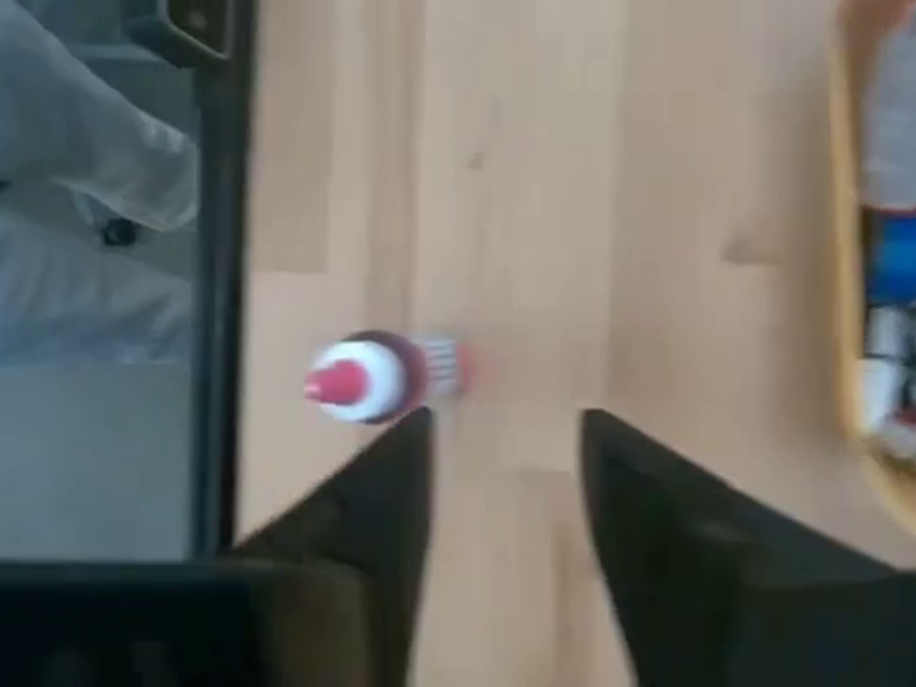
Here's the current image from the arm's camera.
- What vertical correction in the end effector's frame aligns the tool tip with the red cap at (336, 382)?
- 2.6 cm down
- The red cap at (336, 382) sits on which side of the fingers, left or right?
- Left
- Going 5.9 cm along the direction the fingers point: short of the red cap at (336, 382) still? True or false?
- True
